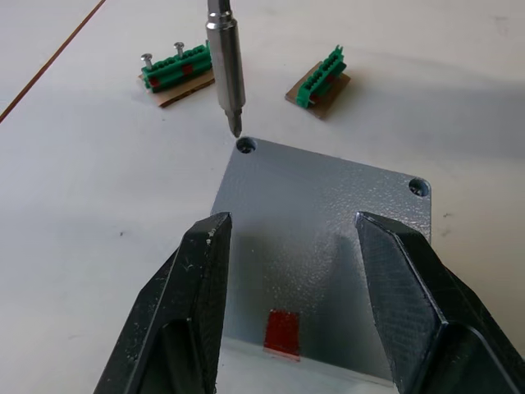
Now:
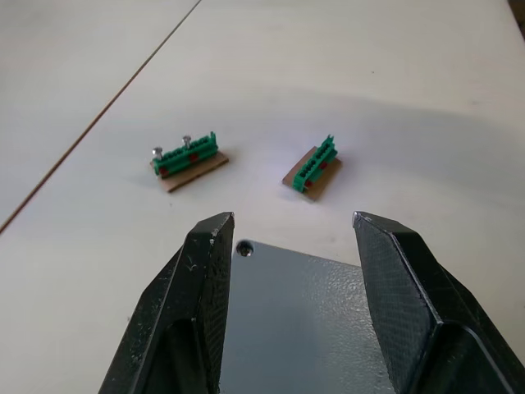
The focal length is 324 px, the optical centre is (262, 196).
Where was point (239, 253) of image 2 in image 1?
[240, 151]
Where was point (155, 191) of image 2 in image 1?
[146, 107]
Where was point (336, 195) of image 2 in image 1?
[344, 112]
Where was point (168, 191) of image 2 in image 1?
[160, 106]
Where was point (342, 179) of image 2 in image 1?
[351, 96]
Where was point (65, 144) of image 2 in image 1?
[42, 55]
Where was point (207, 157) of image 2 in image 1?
[203, 69]
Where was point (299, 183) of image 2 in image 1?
[303, 97]
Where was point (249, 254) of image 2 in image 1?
[251, 152]
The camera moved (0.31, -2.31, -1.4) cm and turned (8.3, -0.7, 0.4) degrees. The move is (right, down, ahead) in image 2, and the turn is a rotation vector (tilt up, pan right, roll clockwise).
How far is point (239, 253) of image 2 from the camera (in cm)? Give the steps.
Same point in image 1: (240, 151)
Lens distortion: small
Corrected for the turn = (240, 151) rotated by (-8.3, 0.7, -0.4) degrees = (244, 198)
Disparity in y = 198 - 253 = -55 px
Pixels from centre = 198 - 196 = 2 px
Depth = (focal length × move down - pixels from centre × move ahead) / disparity = (324 × (-2.31) - 2 × (-1.4)) / (-55) = (-748.44 - (-2.8)) / (-55) = -745.64 / (-55) = 13.6 cm
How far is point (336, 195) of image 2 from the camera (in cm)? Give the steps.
Same point in image 1: (344, 112)
Lens distortion: small
Corrected for the turn = (344, 112) rotated by (-8.3, 0.7, -0.4) degrees = (346, 160)
Disparity in y = 160 - 195 = -35 px
Pixels from centre = 160 - 196 = -36 px
Depth = (focal length × move down - pixels from centre × move ahead) / disparity = (324 × (-2.31) - (-36) × (-1.4)) / (-35) = (-748.44 - 50.4) / (-35) = -798.84 / (-35) = 22.8 cm
